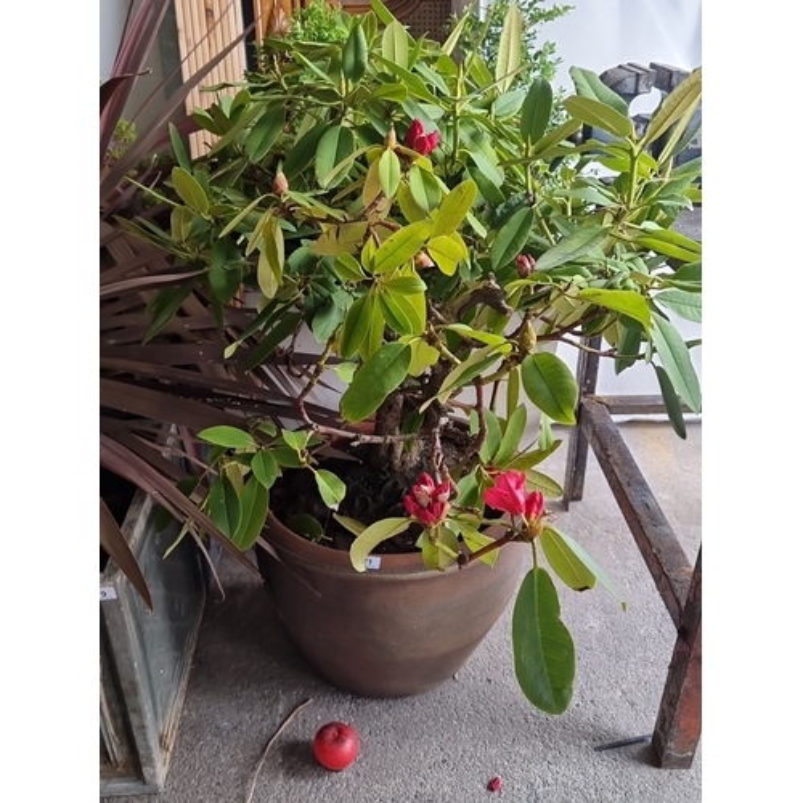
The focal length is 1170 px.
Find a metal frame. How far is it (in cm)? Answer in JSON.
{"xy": [651, 548], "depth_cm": 195.9}
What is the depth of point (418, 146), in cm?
141.7
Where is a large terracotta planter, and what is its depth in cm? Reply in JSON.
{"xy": [386, 612], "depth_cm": 183.7}
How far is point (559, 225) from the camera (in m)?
1.540
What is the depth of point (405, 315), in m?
1.394
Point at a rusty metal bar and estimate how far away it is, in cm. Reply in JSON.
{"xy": [639, 508], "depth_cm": 203.3}
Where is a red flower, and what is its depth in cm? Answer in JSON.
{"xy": [516, 498], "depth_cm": 136.2}
